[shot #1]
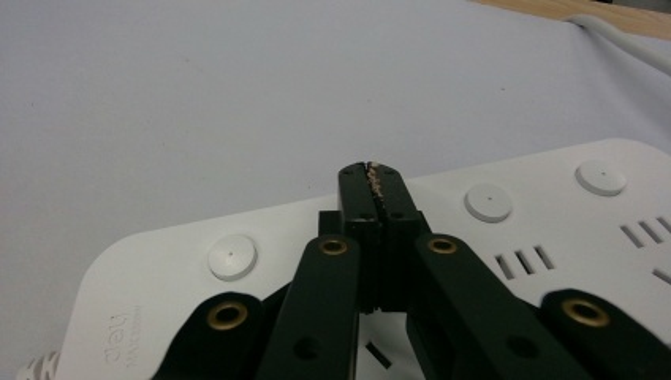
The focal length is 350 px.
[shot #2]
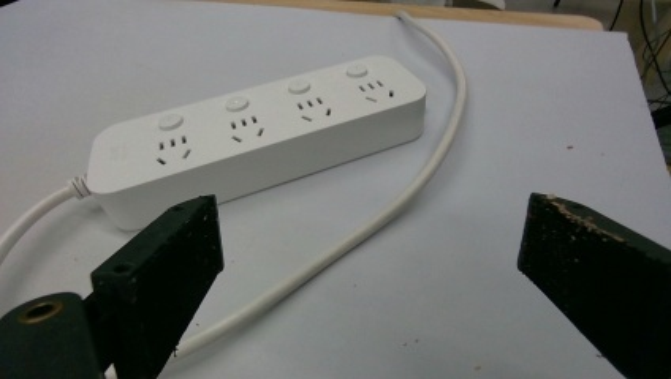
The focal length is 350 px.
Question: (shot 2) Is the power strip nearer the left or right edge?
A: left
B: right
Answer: A

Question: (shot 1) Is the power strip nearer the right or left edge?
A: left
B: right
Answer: B

